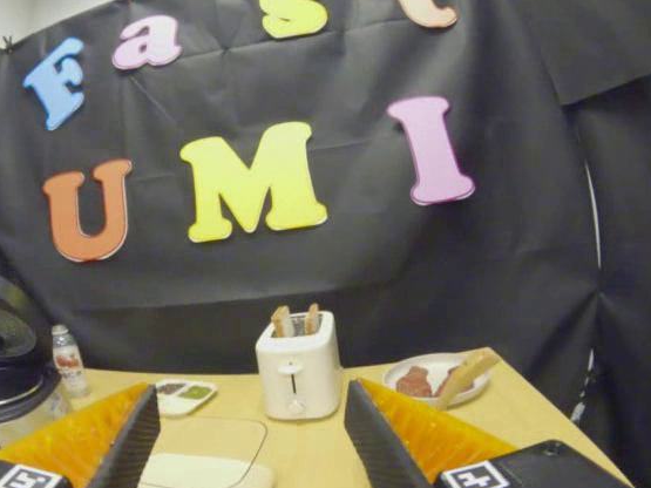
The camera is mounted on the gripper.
farther of point (212, 433) and point (137, 198) = point (137, 198)
camera proximity point (283, 422) vs point (235, 47) = point (283, 422)
lens-to-point (224, 347) distance = 89.0 centimetres
depth of point (70, 196) = 87.0 centimetres
